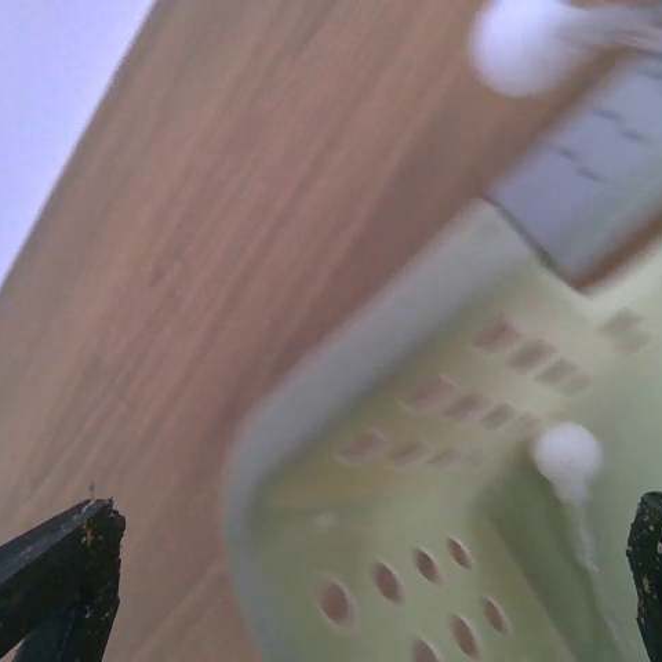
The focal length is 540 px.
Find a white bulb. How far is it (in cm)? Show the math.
Position in the image: (520, 51)
Edges: (470, 48), (579, 48)
Apparent span = 579 − 470 = 109 px
Actual span ≈ 3.5 cm
Depth = focal length × actual span / apparent span = 540 × 3.5 / 109 = 17.3 cm
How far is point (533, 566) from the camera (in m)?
0.138
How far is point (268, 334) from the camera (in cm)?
20.1
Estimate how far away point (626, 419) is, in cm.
13.2
